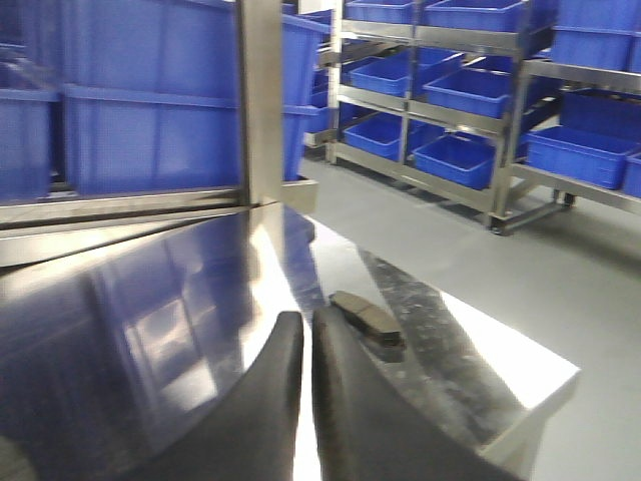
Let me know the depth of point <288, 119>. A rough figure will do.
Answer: 97 cm
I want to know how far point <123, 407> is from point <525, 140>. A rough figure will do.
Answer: 243 cm
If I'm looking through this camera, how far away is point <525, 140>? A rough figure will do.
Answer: 246 cm
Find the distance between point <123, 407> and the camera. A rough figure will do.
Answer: 43 cm
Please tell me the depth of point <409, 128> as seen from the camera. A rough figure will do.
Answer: 296 cm
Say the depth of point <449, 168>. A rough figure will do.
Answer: 278 cm
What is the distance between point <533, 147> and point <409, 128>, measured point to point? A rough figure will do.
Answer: 76 cm
